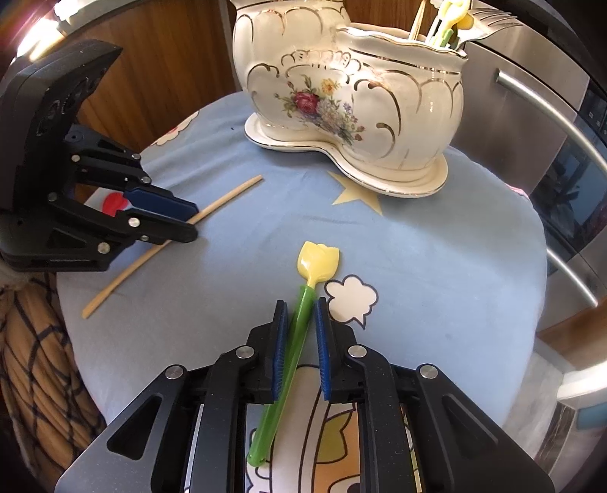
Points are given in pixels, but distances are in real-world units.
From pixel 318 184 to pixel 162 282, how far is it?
135mm

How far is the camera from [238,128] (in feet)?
0.714

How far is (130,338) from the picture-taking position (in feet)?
0.384

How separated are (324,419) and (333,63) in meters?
0.195

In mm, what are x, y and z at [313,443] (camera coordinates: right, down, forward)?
(5, 100, 90)

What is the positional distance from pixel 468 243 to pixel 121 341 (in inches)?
10.17

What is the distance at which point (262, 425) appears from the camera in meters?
0.090

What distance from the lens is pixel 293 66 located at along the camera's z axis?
112 millimetres

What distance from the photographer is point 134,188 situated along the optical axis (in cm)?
12.6

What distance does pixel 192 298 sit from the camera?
0.434 ft

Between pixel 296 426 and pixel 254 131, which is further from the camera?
pixel 254 131

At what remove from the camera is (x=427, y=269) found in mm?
136

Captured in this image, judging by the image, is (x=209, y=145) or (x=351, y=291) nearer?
(x=351, y=291)

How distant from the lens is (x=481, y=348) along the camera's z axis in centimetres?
10.5

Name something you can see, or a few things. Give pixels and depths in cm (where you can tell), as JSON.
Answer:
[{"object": "metal fork", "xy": [493, 22]}, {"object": "white ceramic utensil holder", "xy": [352, 99], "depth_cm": 10.7}, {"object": "small round bench", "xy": [436, 265], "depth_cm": 13.7}]

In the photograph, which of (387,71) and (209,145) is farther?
(209,145)

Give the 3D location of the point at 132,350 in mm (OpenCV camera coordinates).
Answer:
(-113, 66, 113)

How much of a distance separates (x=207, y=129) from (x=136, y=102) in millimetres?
260
